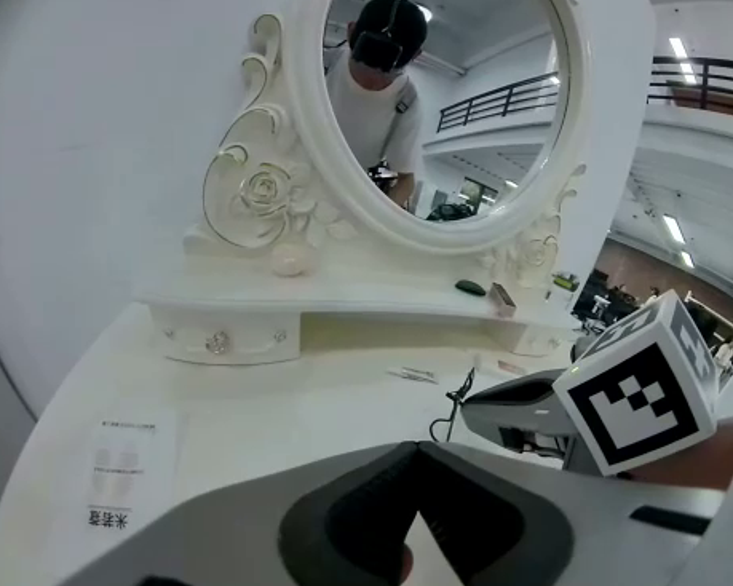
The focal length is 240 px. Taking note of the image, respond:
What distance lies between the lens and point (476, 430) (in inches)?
6.94

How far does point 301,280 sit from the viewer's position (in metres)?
0.31

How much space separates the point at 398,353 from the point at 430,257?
0.557ft

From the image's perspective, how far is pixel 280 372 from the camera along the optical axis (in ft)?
0.90

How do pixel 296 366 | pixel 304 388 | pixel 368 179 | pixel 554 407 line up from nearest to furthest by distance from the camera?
pixel 554 407 < pixel 304 388 < pixel 296 366 < pixel 368 179

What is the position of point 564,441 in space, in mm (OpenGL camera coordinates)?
(126, -95, -105)

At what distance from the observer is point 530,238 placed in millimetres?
417

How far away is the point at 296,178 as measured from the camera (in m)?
0.31

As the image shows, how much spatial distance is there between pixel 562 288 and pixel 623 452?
556 millimetres

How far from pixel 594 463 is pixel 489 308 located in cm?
28.9

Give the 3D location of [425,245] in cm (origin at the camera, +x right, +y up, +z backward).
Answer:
(9.3, 7.8, -37.9)

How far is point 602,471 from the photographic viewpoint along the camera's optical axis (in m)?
0.07

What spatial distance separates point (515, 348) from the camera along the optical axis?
1.300ft

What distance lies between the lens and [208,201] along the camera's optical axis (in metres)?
0.29

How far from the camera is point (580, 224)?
43.6 centimetres

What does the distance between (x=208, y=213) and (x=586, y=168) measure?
27.28 inches

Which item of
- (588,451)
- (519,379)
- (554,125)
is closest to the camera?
(588,451)

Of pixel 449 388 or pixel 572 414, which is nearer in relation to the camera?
pixel 572 414

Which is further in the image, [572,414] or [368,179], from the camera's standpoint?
[368,179]

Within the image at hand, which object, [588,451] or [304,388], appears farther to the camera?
[304,388]

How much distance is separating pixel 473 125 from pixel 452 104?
118.7 cm

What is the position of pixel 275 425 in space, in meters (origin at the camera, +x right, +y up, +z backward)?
(-0.090, -0.122, -0.207)

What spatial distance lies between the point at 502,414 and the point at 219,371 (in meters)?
0.29
